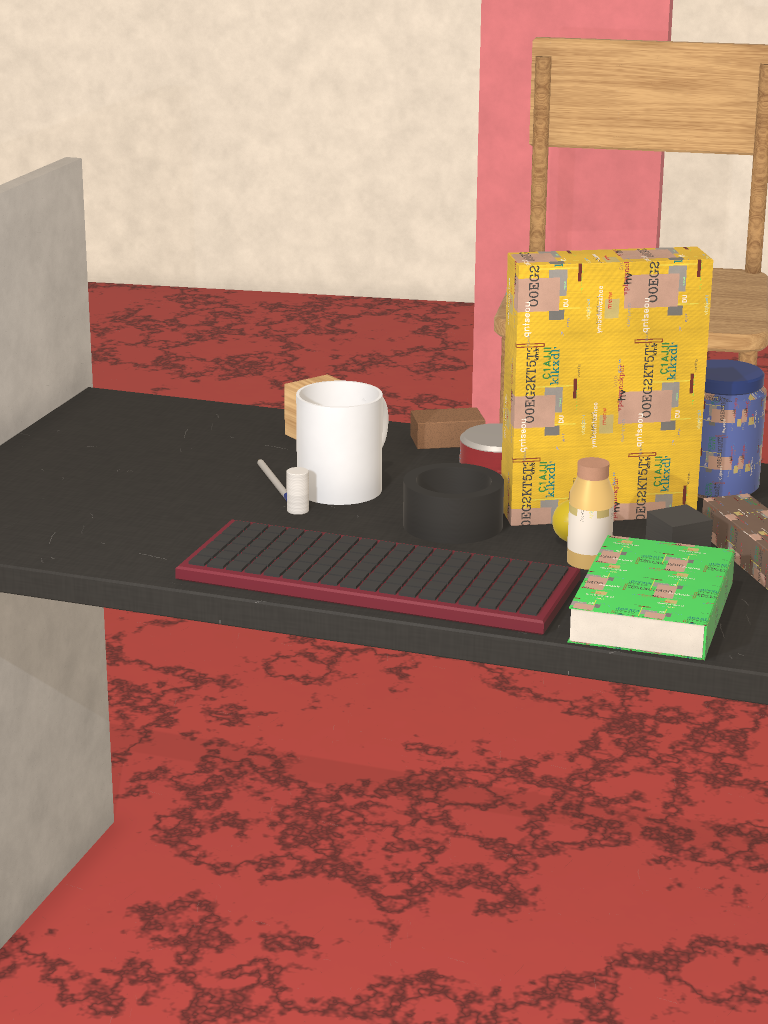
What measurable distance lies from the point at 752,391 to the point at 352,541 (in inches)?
17.70

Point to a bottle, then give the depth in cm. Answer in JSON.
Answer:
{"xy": [589, 512], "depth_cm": 191.9}

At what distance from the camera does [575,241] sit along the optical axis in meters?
3.921

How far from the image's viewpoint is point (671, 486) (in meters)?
2.053

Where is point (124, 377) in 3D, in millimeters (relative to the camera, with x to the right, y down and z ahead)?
(-572, -296, 4475)

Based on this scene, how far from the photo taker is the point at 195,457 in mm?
2225

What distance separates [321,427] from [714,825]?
942 mm

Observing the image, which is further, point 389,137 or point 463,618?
point 389,137

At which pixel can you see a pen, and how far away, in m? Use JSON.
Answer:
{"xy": [273, 478], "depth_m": 2.147}

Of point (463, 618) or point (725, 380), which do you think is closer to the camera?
point (463, 618)

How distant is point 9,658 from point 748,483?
0.866 metres

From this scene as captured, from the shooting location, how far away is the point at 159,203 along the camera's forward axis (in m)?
5.110

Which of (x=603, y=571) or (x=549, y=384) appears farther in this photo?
(x=549, y=384)

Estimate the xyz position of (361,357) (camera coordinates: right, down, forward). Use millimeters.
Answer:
(-51, -352, 4624)

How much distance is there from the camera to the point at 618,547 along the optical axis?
190.5 cm

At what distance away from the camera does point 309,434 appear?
2.079 metres

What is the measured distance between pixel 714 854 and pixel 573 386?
874 millimetres

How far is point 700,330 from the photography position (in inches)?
78.60

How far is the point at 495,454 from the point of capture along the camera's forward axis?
215.9cm
